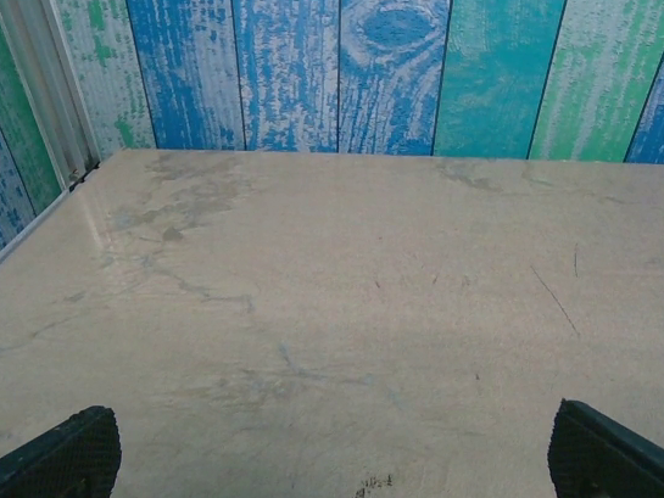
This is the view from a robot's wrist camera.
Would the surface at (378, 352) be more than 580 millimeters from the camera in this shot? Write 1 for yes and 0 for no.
0
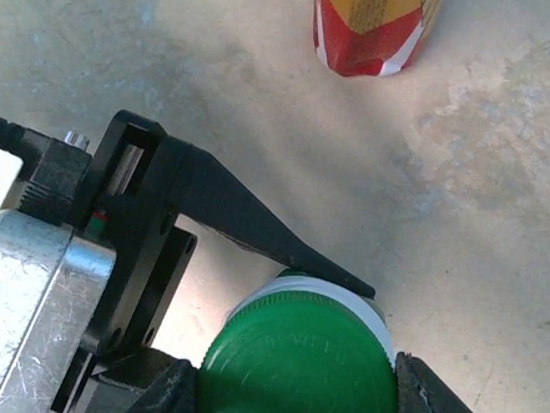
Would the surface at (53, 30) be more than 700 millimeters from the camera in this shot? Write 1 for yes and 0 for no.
0
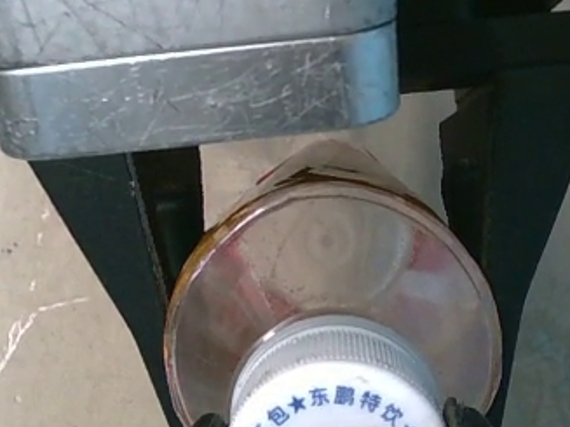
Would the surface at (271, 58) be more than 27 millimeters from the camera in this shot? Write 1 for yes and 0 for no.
1
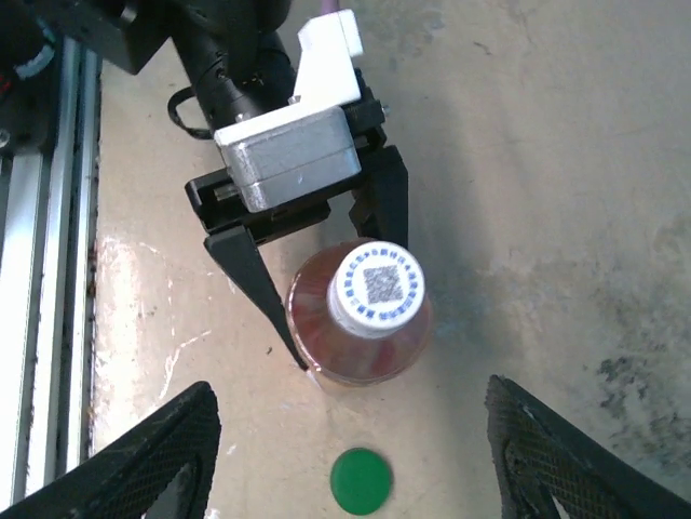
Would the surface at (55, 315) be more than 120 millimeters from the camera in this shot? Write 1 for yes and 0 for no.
1
